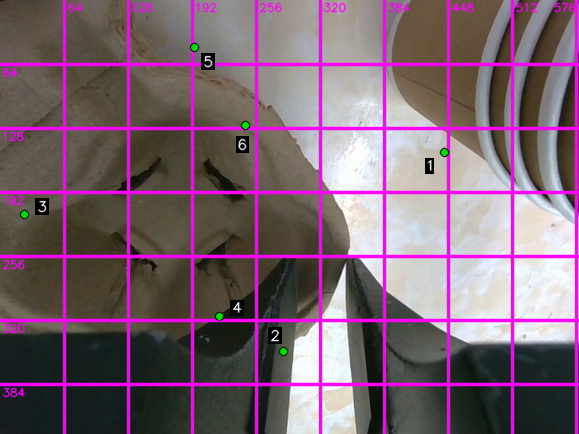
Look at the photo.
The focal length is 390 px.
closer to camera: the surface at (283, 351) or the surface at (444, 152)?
The surface at (283, 351).

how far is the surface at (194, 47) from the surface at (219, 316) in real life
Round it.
0.12 m.

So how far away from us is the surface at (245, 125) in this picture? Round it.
0.11 m.

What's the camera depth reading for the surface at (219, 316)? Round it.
0.09 m.

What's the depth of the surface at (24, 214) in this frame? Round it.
0.11 m.

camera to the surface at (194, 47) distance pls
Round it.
0.17 m.

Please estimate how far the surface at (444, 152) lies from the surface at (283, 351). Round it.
0.16 m.

